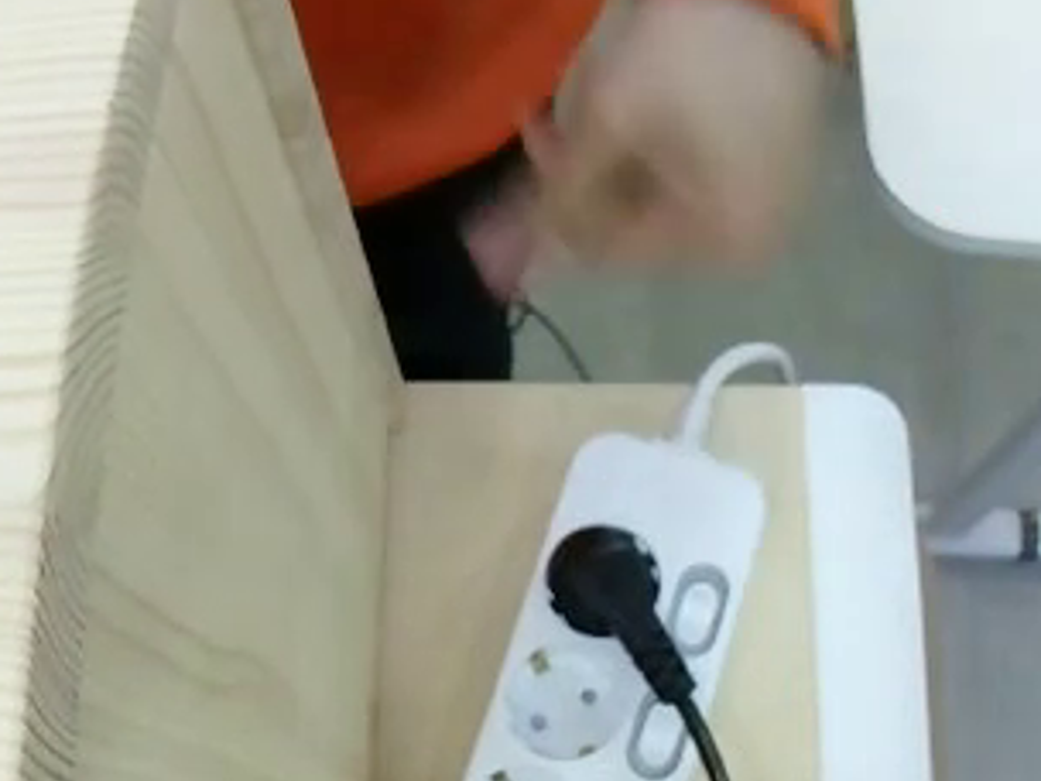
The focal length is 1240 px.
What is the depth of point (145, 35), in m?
0.169
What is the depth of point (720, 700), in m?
0.436
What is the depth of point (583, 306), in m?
1.502
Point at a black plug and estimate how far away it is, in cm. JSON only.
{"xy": [600, 577], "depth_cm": 37.6}
